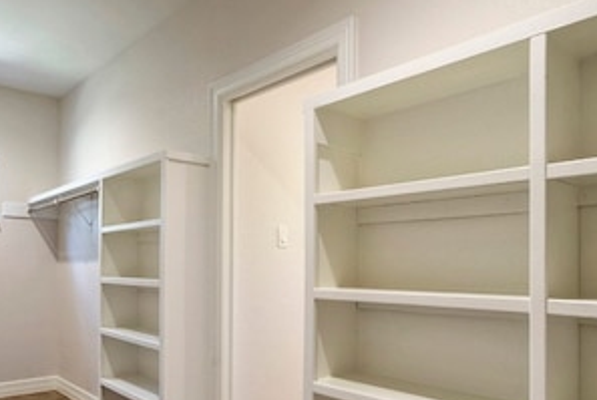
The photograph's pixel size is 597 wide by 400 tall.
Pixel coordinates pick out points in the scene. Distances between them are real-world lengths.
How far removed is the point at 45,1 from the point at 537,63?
2801 millimetres

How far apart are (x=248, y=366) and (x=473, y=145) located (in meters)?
1.79

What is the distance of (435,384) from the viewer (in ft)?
5.58

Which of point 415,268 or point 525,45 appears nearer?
point 525,45

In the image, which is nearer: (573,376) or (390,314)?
(573,376)

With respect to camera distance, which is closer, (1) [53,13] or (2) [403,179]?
(2) [403,179]

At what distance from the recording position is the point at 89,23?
325 cm

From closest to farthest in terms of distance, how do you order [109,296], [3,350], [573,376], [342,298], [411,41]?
[573,376] → [342,298] → [411,41] → [109,296] → [3,350]

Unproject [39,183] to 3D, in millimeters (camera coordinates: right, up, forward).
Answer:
(-2533, 153, 4378)

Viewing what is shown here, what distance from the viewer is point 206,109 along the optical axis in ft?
9.42

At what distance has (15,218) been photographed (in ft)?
13.7

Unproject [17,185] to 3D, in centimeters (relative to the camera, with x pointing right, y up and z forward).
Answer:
(-268, 13, 424)

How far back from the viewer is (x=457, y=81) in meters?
1.71

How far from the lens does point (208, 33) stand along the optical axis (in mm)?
2929

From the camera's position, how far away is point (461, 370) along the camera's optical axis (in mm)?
1661

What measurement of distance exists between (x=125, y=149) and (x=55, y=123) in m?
1.56

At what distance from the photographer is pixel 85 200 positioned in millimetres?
4014

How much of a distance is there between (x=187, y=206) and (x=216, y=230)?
0.68 feet

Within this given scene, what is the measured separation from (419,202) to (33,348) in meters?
3.97

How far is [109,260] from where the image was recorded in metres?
3.08

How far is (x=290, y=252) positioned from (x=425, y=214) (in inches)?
56.0

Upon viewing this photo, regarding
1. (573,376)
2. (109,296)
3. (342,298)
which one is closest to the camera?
(573,376)

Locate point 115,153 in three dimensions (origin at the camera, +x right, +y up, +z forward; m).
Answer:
(-1.44, 0.34, 3.64)
